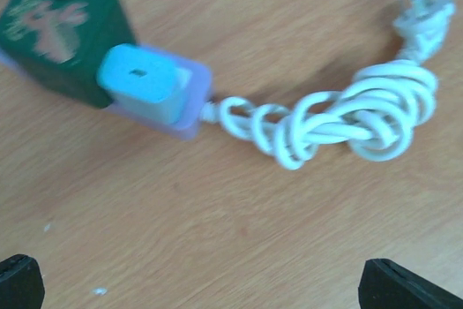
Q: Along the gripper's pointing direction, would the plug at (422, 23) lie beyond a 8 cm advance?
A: yes
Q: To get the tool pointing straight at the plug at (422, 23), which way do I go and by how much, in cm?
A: You point straight at the plug at (422, 23) after moving 14.3 cm right and 5.1 cm up.
